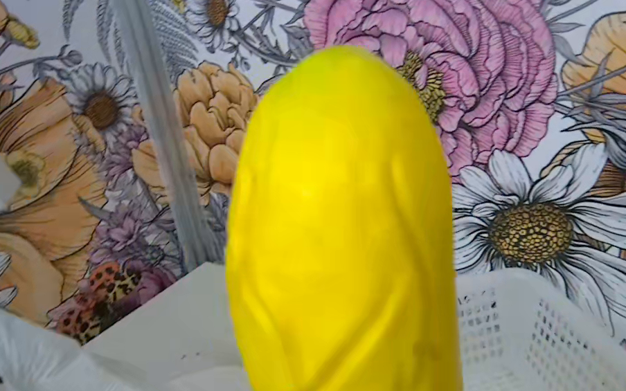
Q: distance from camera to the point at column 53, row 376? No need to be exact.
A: Maybe 28 centimetres.
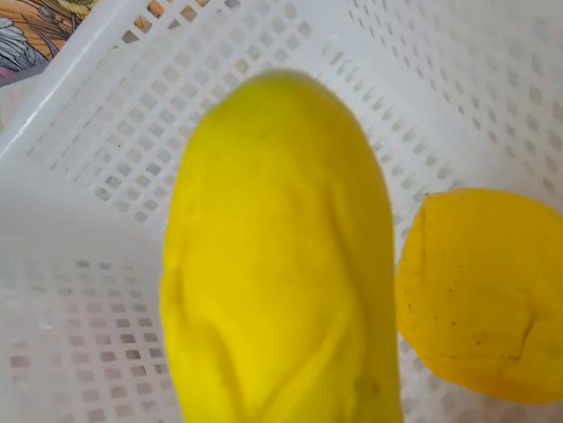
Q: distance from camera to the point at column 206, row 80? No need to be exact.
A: Maybe 30 centimetres.
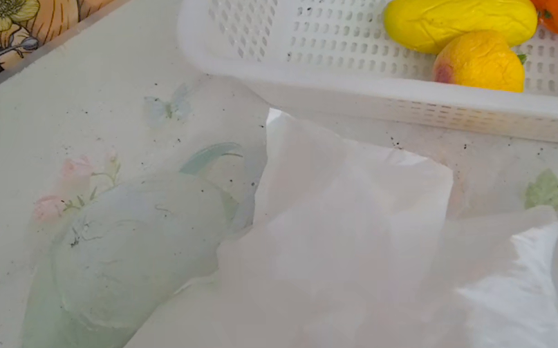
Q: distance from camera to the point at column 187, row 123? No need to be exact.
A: Maybe 44 centimetres.
